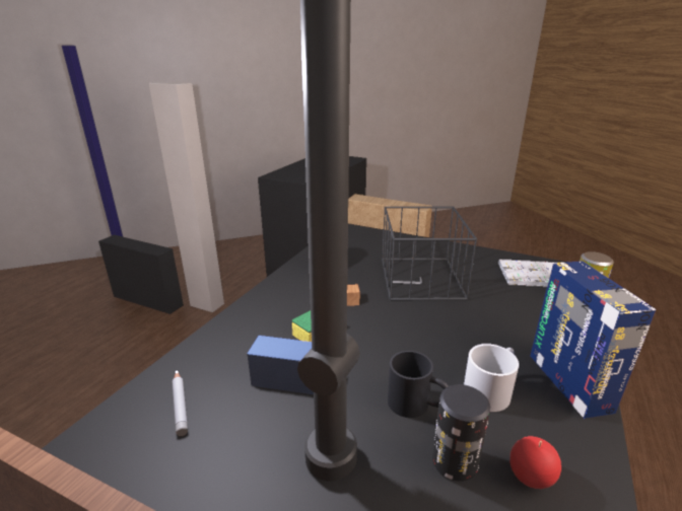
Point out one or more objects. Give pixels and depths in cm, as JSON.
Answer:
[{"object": "marker", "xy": [180, 406], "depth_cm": 69.2}, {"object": "can", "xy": [460, 431], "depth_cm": 53.9}, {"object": "block", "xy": [277, 363], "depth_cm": 71.9}, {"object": "mug", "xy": [411, 390], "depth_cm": 65.9}]

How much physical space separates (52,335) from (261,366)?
2.19 meters

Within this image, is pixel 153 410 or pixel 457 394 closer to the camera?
pixel 457 394

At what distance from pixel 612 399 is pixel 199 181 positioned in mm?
2065

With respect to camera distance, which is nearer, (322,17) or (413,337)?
(322,17)

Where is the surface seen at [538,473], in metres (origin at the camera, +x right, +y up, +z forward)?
(0.259, -0.287, 0.542)

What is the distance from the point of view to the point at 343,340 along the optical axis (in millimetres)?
507

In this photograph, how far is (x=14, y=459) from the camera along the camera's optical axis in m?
0.36

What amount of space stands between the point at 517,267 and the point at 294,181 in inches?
48.95

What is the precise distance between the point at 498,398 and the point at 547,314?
0.19m

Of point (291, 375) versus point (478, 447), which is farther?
point (291, 375)

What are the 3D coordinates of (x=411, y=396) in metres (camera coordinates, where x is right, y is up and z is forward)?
(0.113, -0.225, 0.664)

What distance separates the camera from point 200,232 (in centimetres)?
232.0

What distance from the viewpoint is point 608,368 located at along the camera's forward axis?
2.078 ft

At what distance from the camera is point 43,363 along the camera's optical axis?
2.15m

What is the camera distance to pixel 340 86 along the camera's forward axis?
14.88 inches

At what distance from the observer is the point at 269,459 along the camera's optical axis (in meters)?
0.62

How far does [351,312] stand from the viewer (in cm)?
96.3
